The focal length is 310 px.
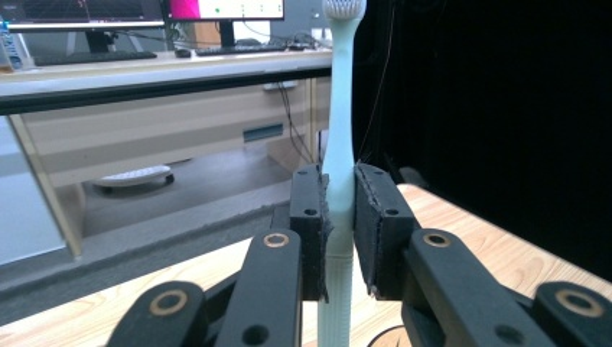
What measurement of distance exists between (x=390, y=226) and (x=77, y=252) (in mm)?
1624

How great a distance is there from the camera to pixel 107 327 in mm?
320

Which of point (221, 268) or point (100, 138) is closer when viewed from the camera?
point (221, 268)

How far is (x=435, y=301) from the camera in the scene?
60 mm

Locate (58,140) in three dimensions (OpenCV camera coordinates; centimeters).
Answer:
(-93.5, -12.3, 117.1)

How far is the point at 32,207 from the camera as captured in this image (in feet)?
3.859

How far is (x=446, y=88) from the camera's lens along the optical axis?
1.333m

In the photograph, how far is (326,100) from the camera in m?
1.658

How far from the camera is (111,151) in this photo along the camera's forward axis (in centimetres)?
127.8

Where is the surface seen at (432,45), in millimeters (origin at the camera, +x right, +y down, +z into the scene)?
(546, -555, 1352)

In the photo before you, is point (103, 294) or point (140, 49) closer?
point (103, 294)

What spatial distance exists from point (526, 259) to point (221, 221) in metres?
1.363

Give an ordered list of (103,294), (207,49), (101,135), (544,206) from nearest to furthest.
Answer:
(103,294) < (544,206) < (101,135) < (207,49)

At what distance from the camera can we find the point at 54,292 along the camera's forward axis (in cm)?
117.1

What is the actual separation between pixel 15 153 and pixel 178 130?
553mm

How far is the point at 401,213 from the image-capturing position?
78 mm

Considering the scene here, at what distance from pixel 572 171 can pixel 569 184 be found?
45mm

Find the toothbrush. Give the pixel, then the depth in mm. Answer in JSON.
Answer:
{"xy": [339, 145], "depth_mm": 95}
